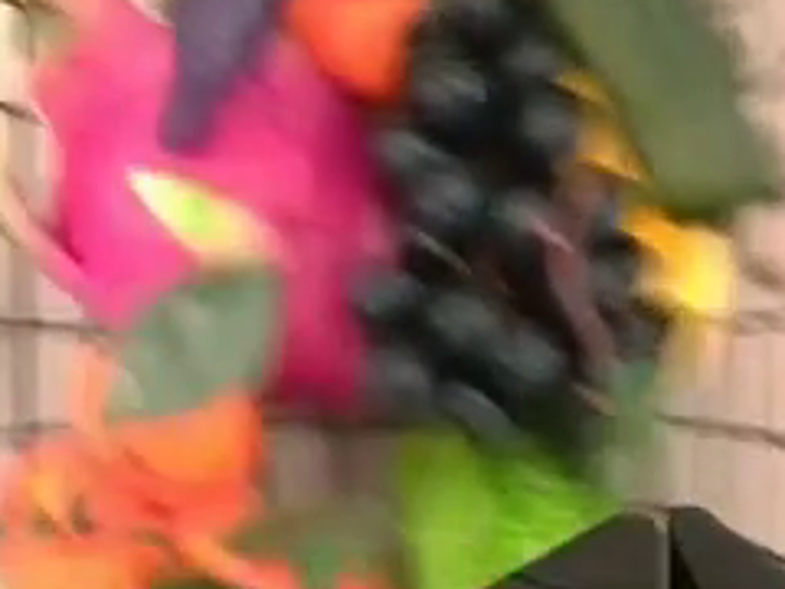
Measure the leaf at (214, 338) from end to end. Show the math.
Physical size ≈ 3.3 cm
Endpoints: (119, 347), (279, 333)
Size in the image = √((279 − 119)² + (347 − 333)²) = 161 px
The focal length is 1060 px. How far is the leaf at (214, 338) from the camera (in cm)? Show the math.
Distance = focal length × physical size ÷ size in the image = 1060 × 3.3 ÷ 161 = 21.7 cm
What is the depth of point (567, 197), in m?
0.227
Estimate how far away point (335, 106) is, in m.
0.254
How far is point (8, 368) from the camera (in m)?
0.338
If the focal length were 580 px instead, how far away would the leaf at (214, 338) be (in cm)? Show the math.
Distance = focal length × physical size ÷ size in the image = 580 × 3.3 ÷ 161 = 11.9 cm
